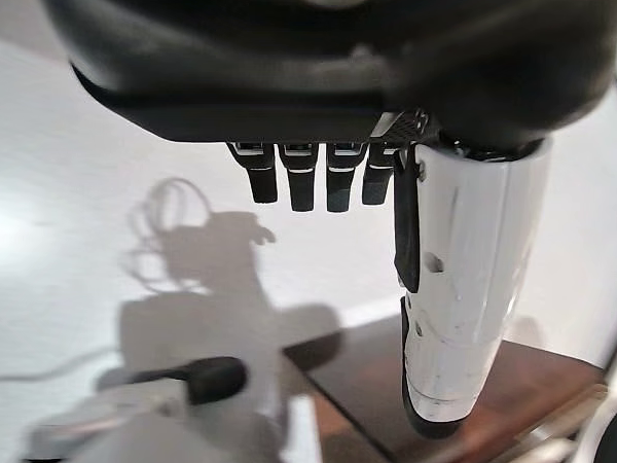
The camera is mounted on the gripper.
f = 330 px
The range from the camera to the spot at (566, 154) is 87 centimeters.
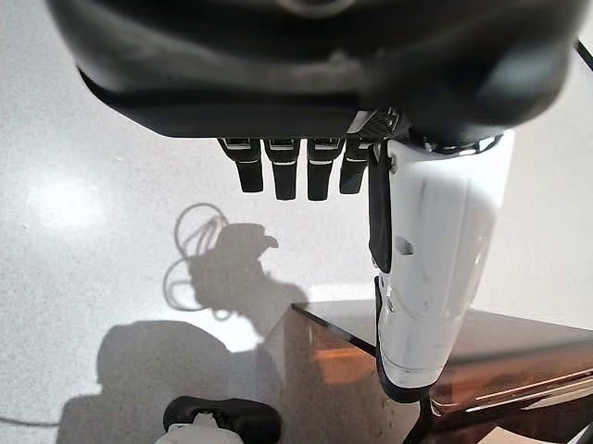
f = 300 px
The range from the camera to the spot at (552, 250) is 82 centimeters.
